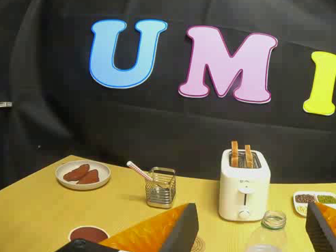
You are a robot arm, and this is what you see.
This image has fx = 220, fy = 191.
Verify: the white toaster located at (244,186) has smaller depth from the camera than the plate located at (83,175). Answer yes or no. yes
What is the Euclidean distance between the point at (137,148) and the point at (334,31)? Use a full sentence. The 3D distance between the point at (137,148) and the point at (334,31) comes to 95.8 cm.
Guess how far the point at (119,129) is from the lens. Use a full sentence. The point at (119,129) is at a depth of 86.9 cm.
